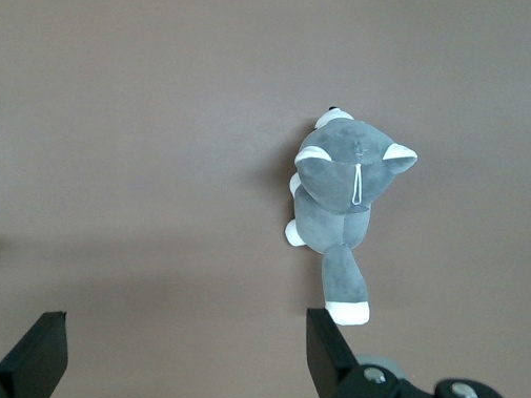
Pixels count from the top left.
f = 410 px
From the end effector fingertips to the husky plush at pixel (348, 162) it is 13.6 inches.
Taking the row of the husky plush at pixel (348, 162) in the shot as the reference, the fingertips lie below it.
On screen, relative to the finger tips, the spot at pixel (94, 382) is lower.
